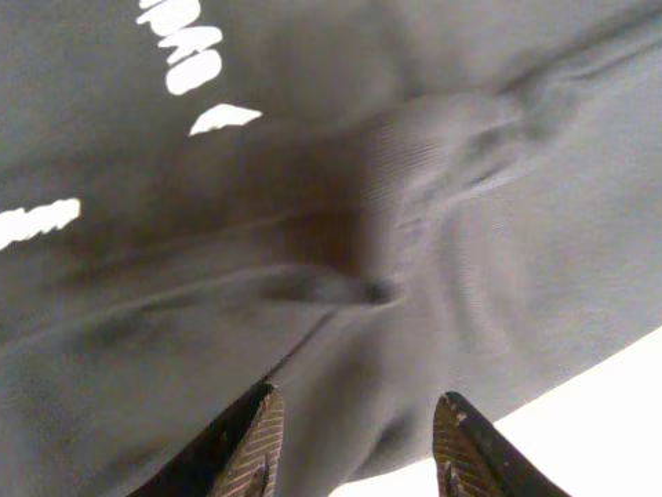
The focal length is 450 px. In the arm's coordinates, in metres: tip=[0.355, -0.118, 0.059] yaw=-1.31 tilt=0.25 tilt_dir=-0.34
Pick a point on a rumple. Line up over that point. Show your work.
Rumple: at (388, 262)
Where the gripper would land: (333, 297)
Gap right in the picture ≈ 0.020 m
Gap up in the picture ≈ 0.012 m
Picture right, in the arm's axes = (cos(yaw), sin(yaw)) = (cos(-1.31), sin(-1.31)) = (0.258, -0.966)
Picture up, in the arm's axes = (-sin(yaw), cos(yaw)) = (0.966, 0.258)
Move = gap right × picture right + gap up × picture up = 0.020 × (0.258, -0.966) + 0.012 × (0.966, 0.258) = (0.017, -0.016) m
Target = tip + move = (0.355, -0.118) + (0.017, -0.016) = (0.372, -0.134) m
Distance to move = √(0.017² + (-0.016)²) = 0.023 m
Lined up to begin with (within 0.02 m)? 0.023 ≥ 0.02, so no
